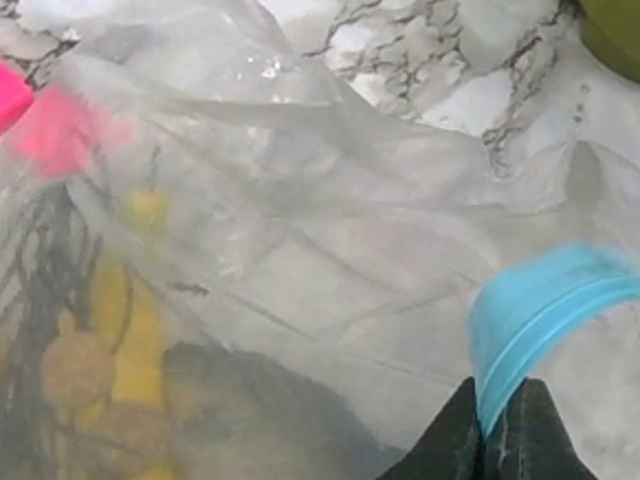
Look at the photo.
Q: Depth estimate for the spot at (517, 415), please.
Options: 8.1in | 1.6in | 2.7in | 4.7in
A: 4.7in
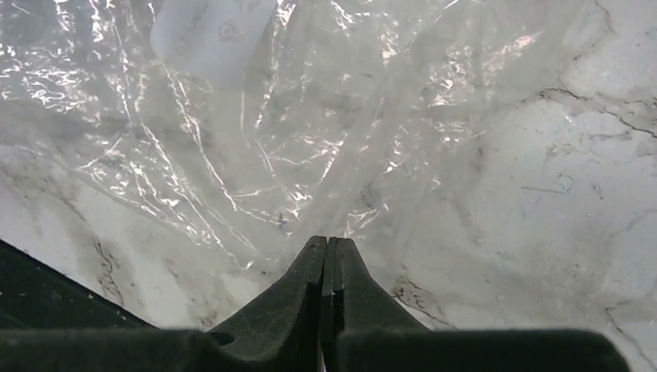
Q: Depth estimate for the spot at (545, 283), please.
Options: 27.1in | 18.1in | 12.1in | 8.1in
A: 8.1in
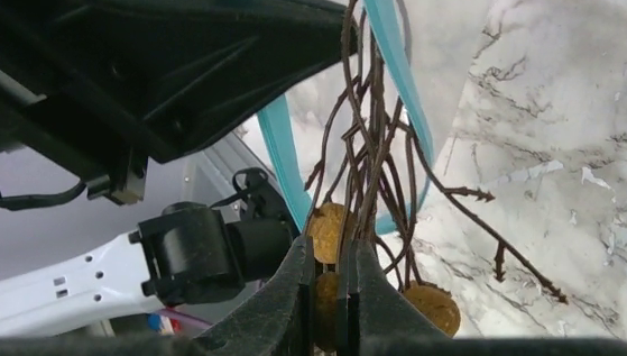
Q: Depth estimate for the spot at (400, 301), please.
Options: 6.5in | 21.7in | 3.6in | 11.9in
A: 3.6in
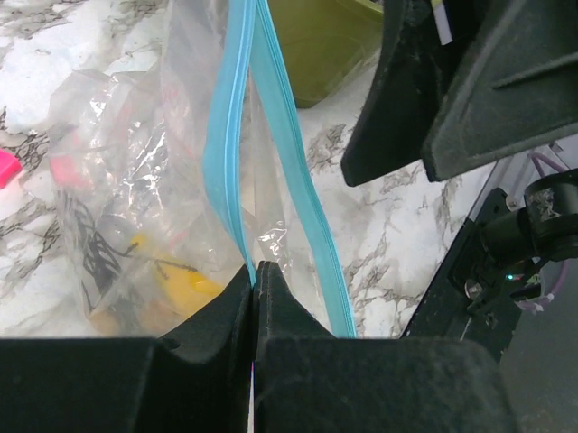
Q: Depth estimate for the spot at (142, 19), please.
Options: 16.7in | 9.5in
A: 16.7in
